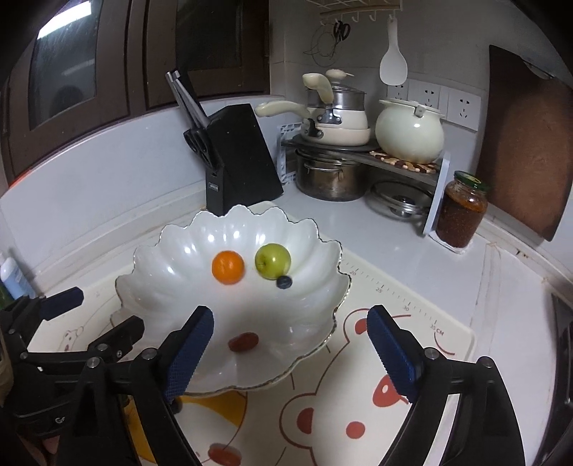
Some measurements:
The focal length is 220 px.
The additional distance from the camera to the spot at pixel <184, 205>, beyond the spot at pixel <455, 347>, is 0.26 meters.
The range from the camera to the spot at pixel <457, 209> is 0.33 meters.
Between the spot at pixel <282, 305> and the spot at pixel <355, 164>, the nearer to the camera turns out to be the spot at pixel <282, 305>.
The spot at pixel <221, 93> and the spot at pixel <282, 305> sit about 0.54 meters from each other.
